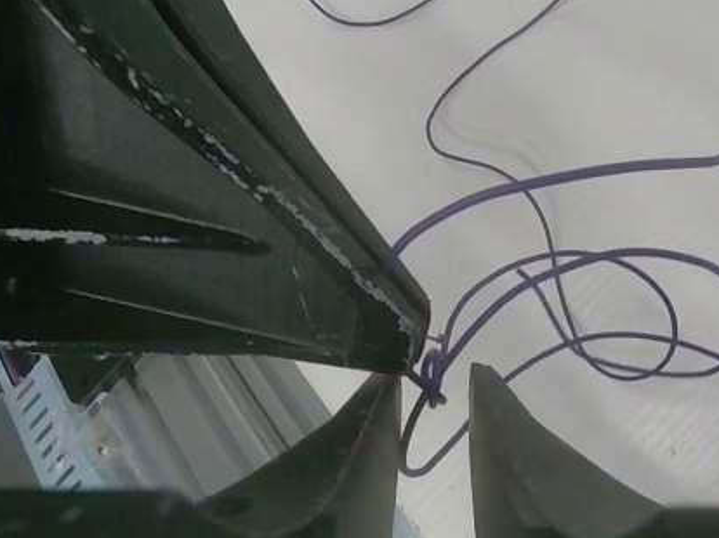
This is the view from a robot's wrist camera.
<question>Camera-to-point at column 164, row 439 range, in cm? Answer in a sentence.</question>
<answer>It's about 36.6 cm away.</answer>
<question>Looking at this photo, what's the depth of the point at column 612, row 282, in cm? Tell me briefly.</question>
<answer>About 27.7 cm from the camera.</answer>
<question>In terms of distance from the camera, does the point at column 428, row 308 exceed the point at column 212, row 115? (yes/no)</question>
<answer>Yes.</answer>
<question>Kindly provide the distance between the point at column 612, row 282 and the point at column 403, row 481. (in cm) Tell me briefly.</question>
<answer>12.6 cm or so.</answer>
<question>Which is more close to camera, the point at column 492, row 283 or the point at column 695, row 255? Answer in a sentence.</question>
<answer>It's the point at column 695, row 255.</answer>
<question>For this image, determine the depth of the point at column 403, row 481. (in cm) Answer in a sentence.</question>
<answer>The point at column 403, row 481 sits about 29.6 cm away.</answer>
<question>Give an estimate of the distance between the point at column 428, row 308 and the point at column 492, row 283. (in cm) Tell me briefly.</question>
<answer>18.0 cm or so.</answer>
